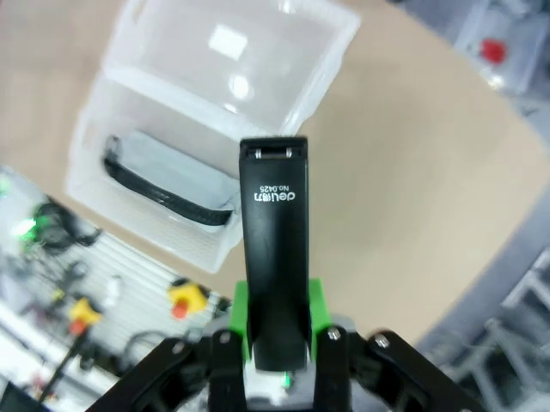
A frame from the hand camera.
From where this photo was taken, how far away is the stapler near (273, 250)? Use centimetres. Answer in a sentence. The depth of the stapler near (273, 250) is 11.8 cm.
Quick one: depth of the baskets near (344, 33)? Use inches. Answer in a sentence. The camera sees the baskets near (344, 33) at a depth of 13.7 in.
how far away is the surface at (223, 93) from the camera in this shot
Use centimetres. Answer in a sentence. The estimated depth of the surface at (223, 93) from the camera is 43.8 cm.
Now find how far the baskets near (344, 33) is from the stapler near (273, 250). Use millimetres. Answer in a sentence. Going straight from the stapler near (273, 250) to the baskets near (344, 33) covers 346 mm.
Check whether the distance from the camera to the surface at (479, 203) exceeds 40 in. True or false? False.
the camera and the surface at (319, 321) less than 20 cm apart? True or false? True.
